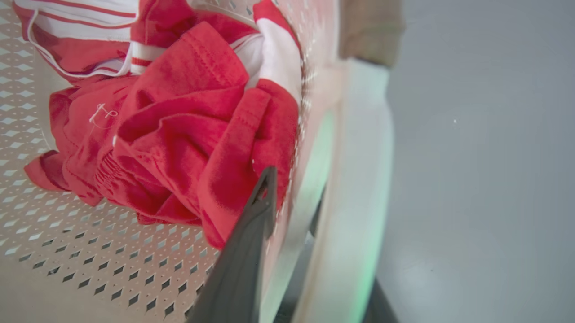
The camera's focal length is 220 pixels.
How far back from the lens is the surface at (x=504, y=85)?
It's about 0.245 m away.
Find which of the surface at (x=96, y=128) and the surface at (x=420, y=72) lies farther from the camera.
The surface at (x=420, y=72) lies farther out.
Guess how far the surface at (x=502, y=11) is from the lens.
I'd say 0.220 m.
